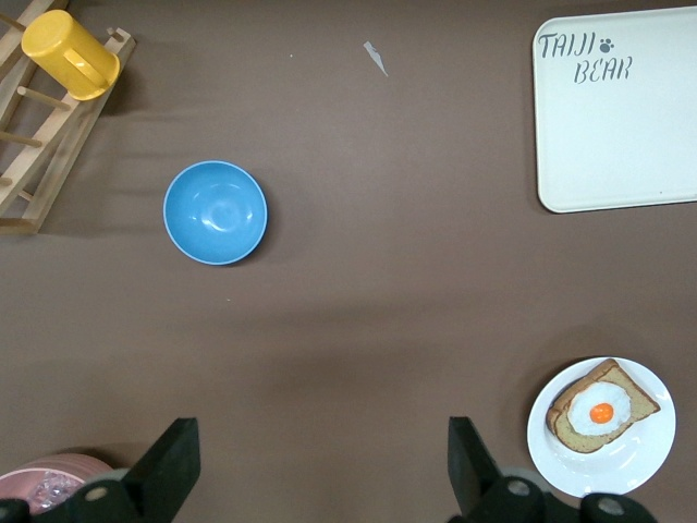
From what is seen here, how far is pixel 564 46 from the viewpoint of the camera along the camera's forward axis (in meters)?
0.585

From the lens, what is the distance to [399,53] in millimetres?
581

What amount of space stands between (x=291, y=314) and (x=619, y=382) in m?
0.481

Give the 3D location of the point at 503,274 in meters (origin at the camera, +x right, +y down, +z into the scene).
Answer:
(0.223, 0.011, 0.621)

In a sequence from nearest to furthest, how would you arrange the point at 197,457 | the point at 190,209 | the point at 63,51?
the point at 197,457 < the point at 63,51 < the point at 190,209

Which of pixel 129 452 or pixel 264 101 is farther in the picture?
pixel 129 452

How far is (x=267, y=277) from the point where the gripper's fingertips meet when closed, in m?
0.464

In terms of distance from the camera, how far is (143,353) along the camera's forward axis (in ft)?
2.035

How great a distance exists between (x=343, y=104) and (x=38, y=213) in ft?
1.471

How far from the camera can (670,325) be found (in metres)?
0.638

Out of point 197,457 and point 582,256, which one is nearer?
point 197,457

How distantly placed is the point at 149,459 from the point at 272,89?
0.553 metres

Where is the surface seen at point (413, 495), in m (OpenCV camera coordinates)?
(0.096, 0.359, 0.658)

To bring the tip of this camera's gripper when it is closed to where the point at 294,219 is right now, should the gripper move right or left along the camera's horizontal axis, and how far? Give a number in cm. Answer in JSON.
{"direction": "left", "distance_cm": 7.2}

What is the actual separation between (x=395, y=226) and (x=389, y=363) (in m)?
0.205

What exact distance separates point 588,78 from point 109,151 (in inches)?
26.84

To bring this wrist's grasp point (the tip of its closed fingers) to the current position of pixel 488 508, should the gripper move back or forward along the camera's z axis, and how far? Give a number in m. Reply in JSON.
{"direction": "back", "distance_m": 0.068}

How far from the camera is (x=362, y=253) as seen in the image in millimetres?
611

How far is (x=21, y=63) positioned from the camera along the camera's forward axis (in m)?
0.546

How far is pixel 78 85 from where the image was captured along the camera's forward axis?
0.496 m

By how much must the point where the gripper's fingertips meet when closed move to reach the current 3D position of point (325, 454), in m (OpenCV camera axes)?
(-0.031, 0.228, 0.482)

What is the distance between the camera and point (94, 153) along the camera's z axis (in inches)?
23.04

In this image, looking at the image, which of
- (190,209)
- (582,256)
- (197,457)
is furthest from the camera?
(582,256)

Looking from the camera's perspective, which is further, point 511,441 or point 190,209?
point 511,441

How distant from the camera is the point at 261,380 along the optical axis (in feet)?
2.065

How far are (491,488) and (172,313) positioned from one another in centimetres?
58.9

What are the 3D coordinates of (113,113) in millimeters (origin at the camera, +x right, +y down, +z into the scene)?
(-330, -211, 580)
